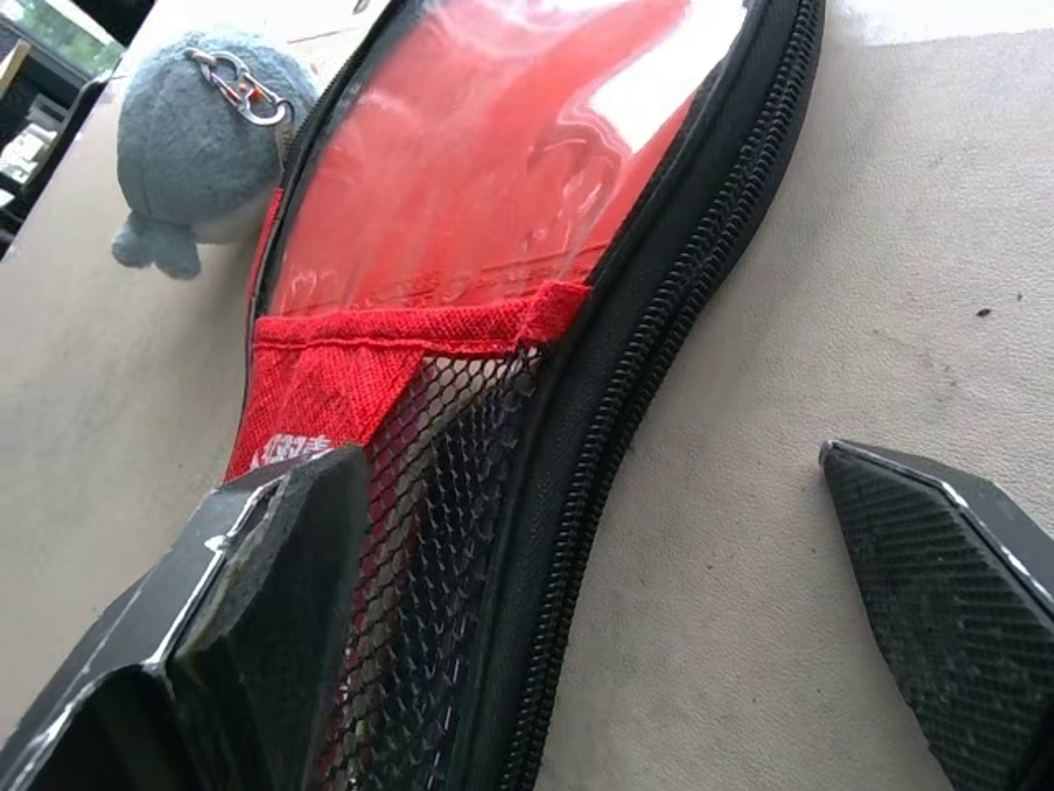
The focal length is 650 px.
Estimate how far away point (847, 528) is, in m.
0.092
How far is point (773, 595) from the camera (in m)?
0.097
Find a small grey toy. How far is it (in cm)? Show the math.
Position in the image: (170, 119)
Edges: (144, 266), (249, 33)
Span in the image = sqrt((249 - 144)^2 + (266 - 33)^2) = 256 px
Actual span: about 9.1 cm
Depth = focal length * actual span / span in the image = 650 * 9.1 / 256 = 23.1 cm
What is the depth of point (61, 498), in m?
0.272
